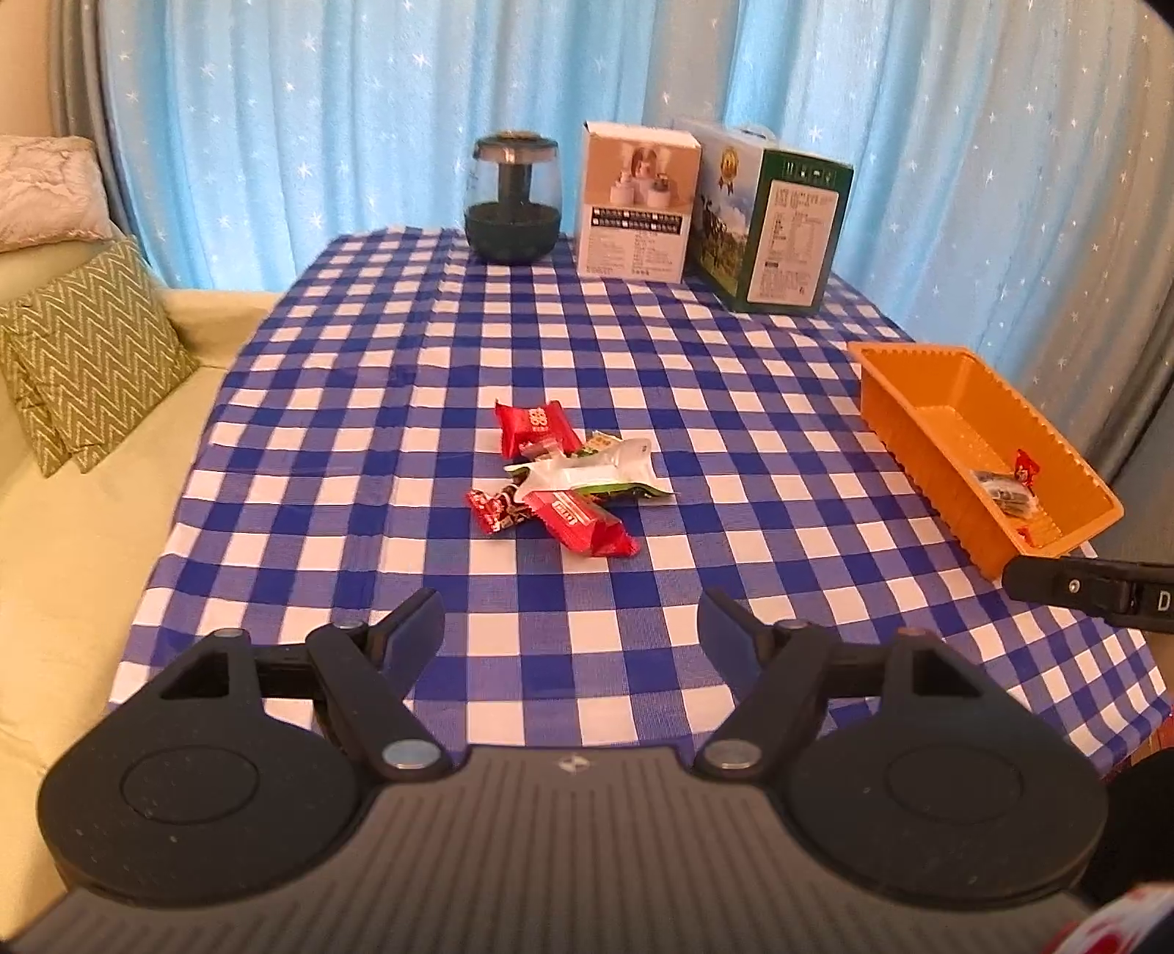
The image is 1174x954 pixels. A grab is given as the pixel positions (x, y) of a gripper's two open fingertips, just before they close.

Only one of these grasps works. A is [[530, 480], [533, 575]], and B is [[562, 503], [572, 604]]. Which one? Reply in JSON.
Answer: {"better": "B", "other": "slips"}

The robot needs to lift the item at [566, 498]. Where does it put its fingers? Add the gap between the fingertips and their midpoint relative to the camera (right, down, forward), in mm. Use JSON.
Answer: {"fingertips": [[515, 566], [647, 522]], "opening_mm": 89, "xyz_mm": [7, 47, 325]}

